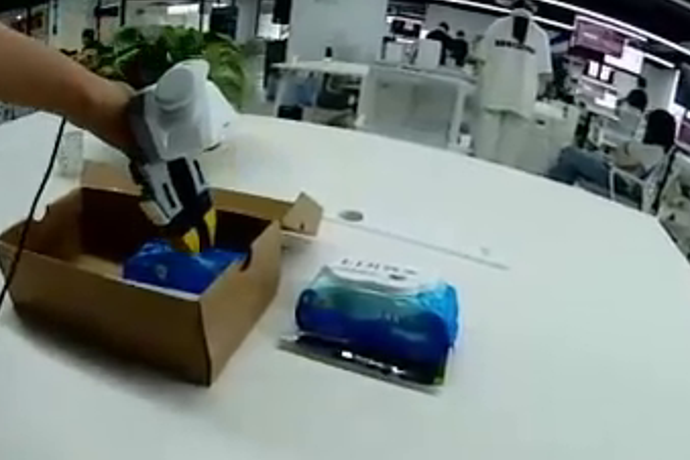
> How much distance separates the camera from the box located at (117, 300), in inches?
Close to 13 in.
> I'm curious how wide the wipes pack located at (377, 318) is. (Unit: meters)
Looks like 0.09 m.
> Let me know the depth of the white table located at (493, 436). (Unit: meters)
I'd say 0.33 m.
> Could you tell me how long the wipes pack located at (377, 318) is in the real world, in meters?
About 0.14 m.
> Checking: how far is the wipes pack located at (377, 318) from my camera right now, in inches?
It's about 15 in away.
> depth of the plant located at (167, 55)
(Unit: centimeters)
It's roughly 65 cm from the lens.
